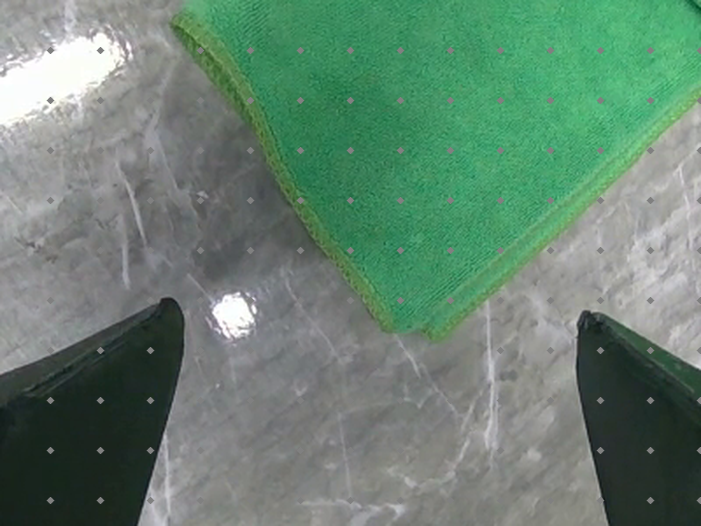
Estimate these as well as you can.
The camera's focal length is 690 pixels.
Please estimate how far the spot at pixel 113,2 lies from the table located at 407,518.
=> About 221 millimetres, straight-line.
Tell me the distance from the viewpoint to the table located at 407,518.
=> 284 millimetres or so.
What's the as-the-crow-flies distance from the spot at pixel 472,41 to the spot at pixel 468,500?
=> Roughly 188 millimetres.
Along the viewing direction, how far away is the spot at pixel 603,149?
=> I'd say 271 millimetres.
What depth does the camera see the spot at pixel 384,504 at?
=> Roughly 280 millimetres.
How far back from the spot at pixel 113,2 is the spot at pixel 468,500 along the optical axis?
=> The spot at pixel 468,500 sits 74 millimetres further back.
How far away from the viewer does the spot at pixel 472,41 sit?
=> Roughly 245 millimetres.
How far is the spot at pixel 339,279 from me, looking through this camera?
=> About 256 millimetres.
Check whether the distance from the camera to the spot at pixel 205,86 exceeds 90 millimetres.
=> yes
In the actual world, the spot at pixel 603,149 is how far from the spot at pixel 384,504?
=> Around 169 millimetres.
